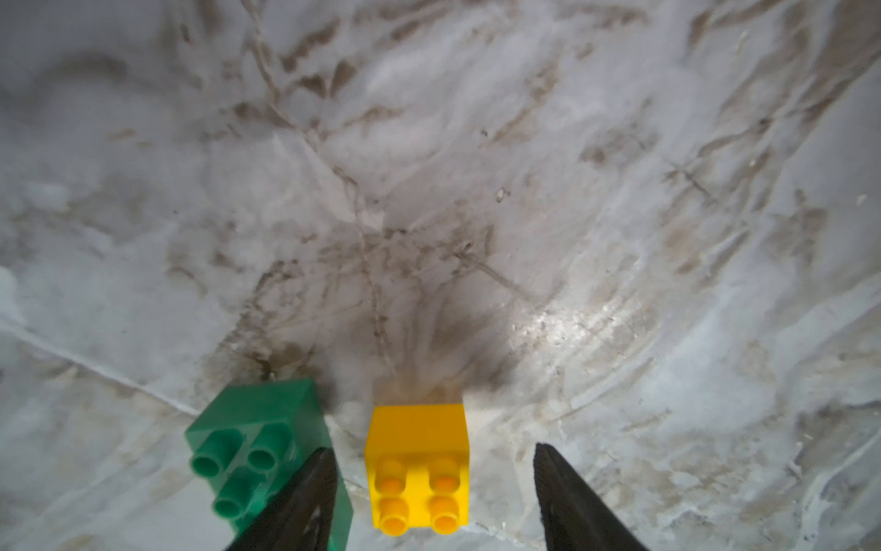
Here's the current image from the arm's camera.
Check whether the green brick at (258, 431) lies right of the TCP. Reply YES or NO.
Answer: NO
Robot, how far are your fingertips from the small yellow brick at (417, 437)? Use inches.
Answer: The small yellow brick at (417, 437) lies roughly 0.3in from the fingertips.
